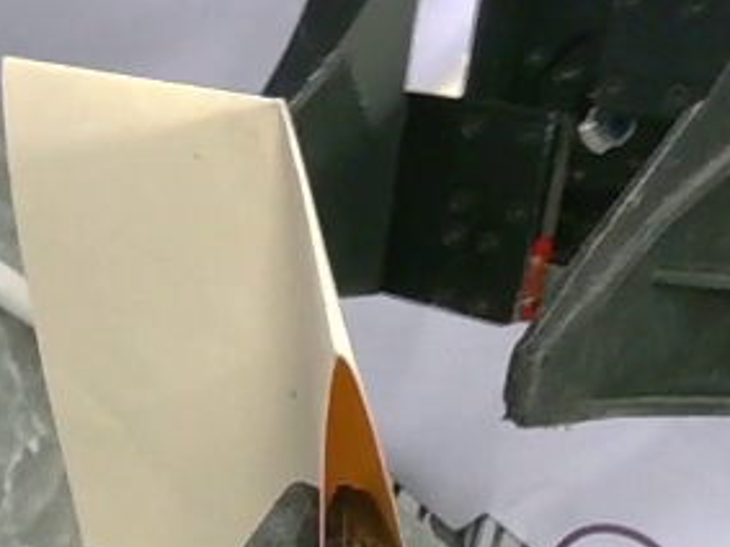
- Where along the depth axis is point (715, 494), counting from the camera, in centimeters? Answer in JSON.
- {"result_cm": 87.2}
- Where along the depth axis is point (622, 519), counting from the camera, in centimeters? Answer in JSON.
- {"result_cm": 90.9}
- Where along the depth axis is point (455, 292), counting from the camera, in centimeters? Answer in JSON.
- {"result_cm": 25.6}
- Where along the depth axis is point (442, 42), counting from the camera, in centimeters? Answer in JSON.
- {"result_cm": 78.3}
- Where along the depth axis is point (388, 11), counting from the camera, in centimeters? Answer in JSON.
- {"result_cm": 25.0}
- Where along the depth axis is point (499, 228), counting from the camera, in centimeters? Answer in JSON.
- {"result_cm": 25.1}
